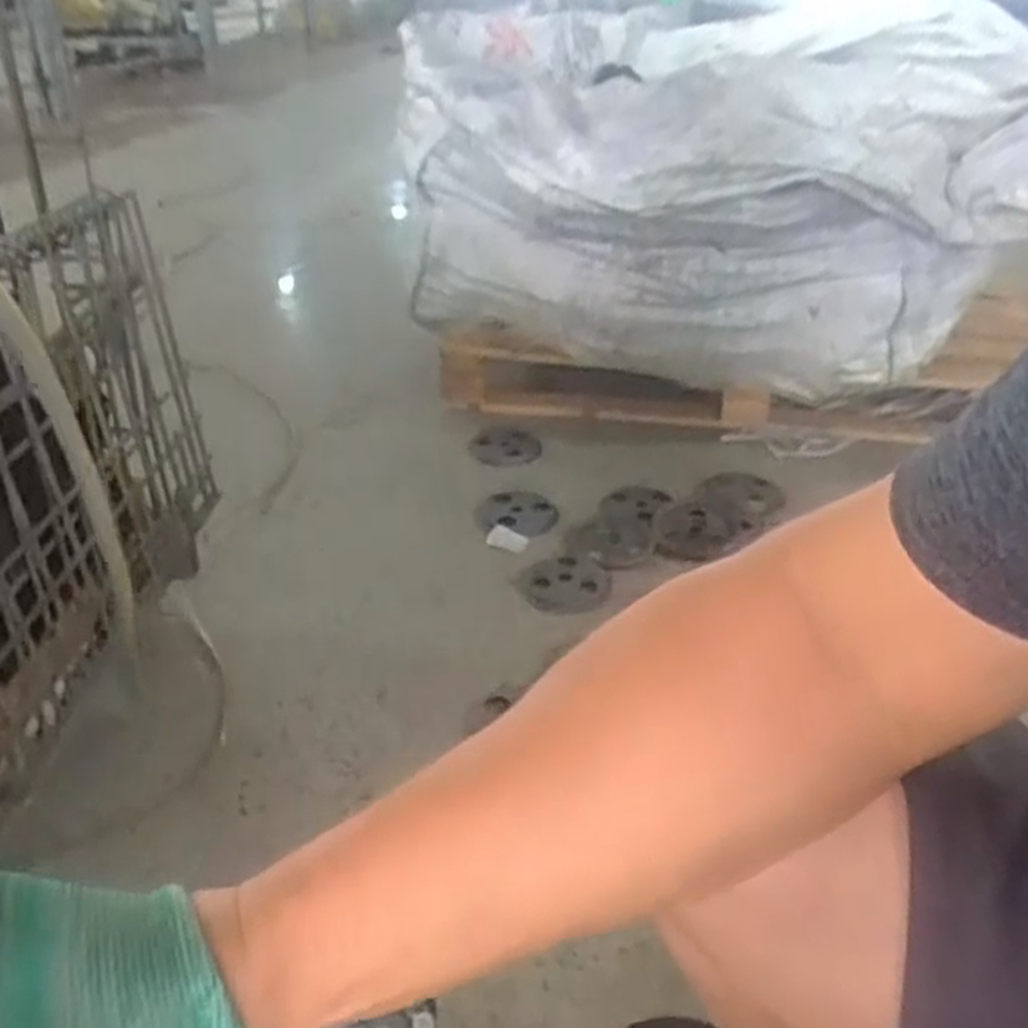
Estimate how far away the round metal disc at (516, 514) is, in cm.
144.1
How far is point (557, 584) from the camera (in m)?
1.264
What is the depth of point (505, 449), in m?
1.594
